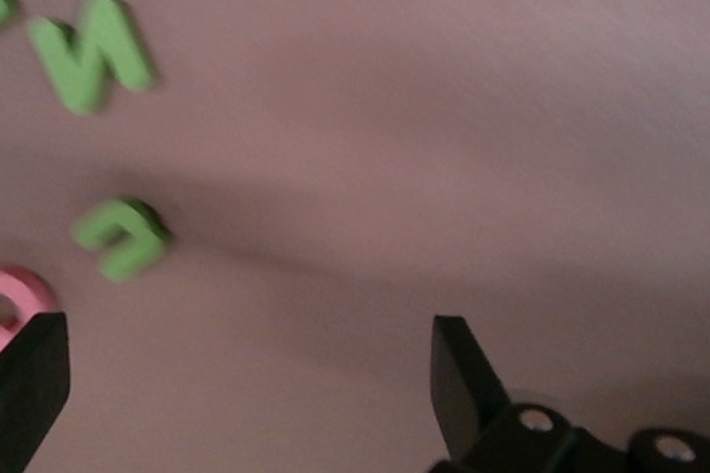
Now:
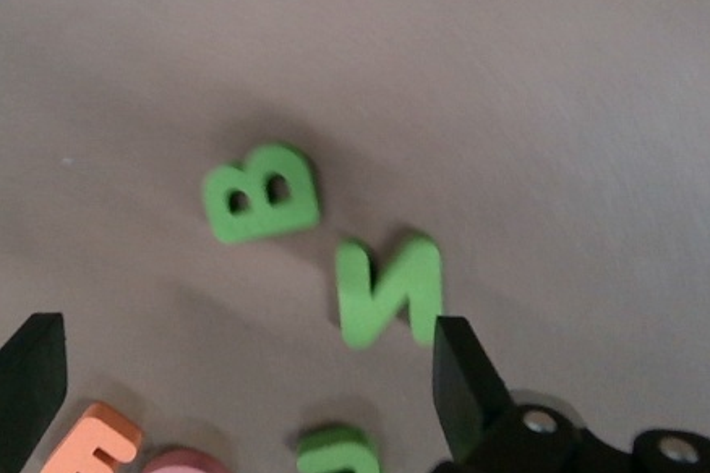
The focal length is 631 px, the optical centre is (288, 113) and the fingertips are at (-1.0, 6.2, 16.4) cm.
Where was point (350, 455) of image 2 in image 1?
[114, 215]
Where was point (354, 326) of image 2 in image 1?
[71, 93]
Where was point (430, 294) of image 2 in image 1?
[122, 43]
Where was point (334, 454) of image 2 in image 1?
[103, 218]
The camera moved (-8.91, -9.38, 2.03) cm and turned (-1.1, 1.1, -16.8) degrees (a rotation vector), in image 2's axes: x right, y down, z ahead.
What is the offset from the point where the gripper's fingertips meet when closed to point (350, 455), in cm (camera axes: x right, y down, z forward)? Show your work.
Same point in image 1: (114, 215)
Lens distortion: small
Corrected for the turn = (114, 215) rotated by (1.1, -1.1, 16.8) degrees = (81, 147)
Shift in y = 147 - 455 = -308 px
Pixels from centre = 147 - 113 = 34 px
Depth = (focal length · move down - pixels from centre · move ahead) / shift = (631 · (-9.38) - 34 · 2.03) / (-308) = (-5918.78 - 69.02) / (-308) = -5987.8 / (-308) = 19.4 cm
Right of the camera = (x - centre x) · depth / focal length = (350 - 288) · 19.4 / 631 = 1.9 cm
Down from the camera = (y - centre y) · depth / focal length = (455 - 113) · 19.4 / 631 = 10.5 cm
Offset = (right, down, depth) - fingertips = (1.9, 10.5, 19.4) - (-1.0, 6.2, 16.4) = (2.9, 4.3, 3.0) cm
Is that point where the fingertips would close? no
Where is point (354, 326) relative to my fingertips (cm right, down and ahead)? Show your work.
Same point in image 1: (71, 93)
Lens distortion: small
Corrected for the turn = (71, 93) rotated by (1.1, -1.1, 16.8) degrees = (74, 17)
Shift in y = 17 - 326 = -309 px
Pixels from centre = 17 - 113 = -96 px
Depth = (focal length · move down - pixels from centre · move ahead) / shift = (631 · (-9.38) - (-96) · 2.03) / (-309) = (-5918.78 - (-194.88)) / (-309) = -5723.9 / (-309) = 18.5 cm
Right of the camera = (x - centre x) · depth / focal length = (354 - 288) · 18.5 / 631 = 1.9 cm
Down from the camera = (y - centre y) · depth / focal length = (326 - 113) · 18.5 / 631 = 6.2 cm
Offset = (right, down, depth) - fingertips = (1.9, 6.2, 18.5) - (-1.0, 6.2, 16.4) = (2.9, 0.0, 2.1) cm
Is that point where the fingertips would close? no
